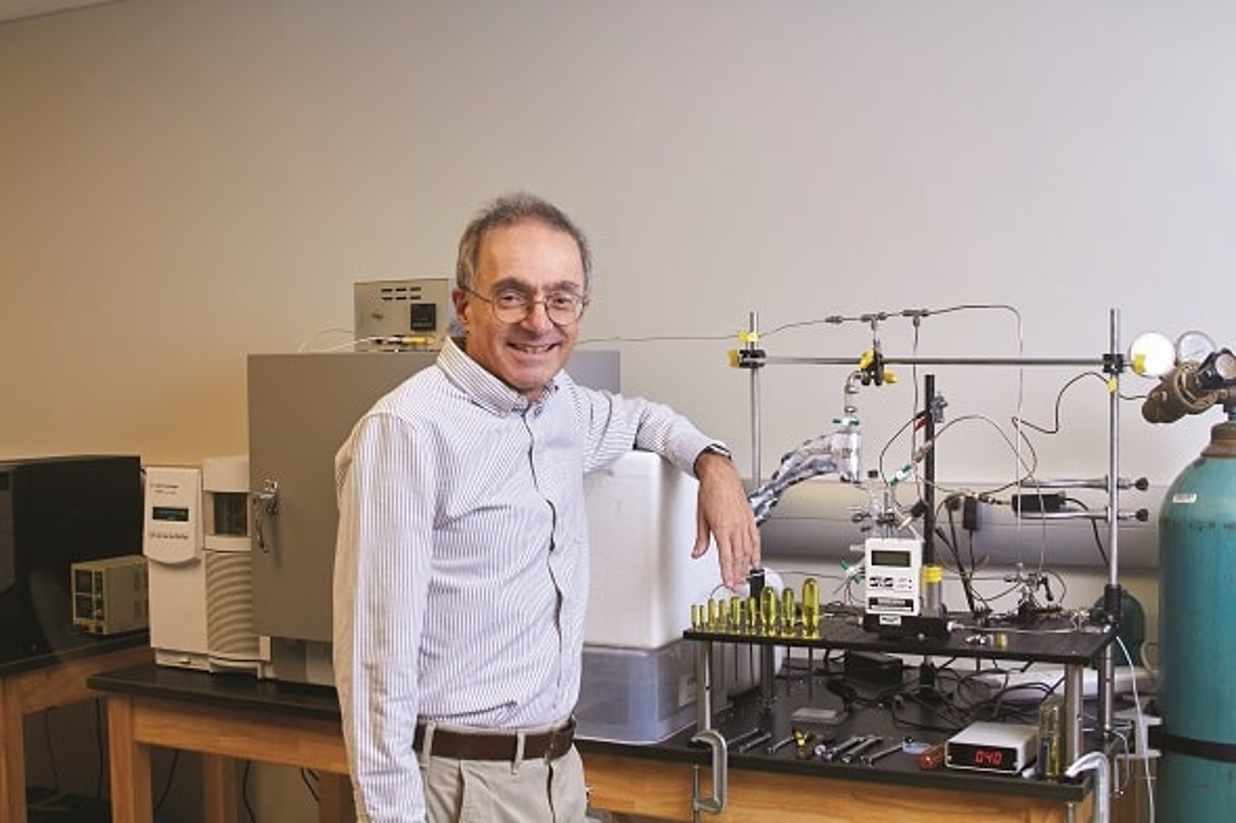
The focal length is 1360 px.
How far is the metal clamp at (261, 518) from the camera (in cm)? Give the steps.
Opposite edges: (265, 479), (265, 552)
Actual size ≈ 14.2 cm
Apparent size = 552 - 479 = 73 px
Depth = focal length * actual size / apparent size = 1360 * 14.2 / 73 = 264.5 cm
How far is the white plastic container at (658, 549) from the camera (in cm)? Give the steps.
Opposite edges: (650, 453), (650, 648)
Actual size ≈ 33.9 cm
Apparent size = 648 - 453 = 195 px
Depth = focal length * actual size / apparent size = 1360 * 33.9 / 195 = 236.4 cm
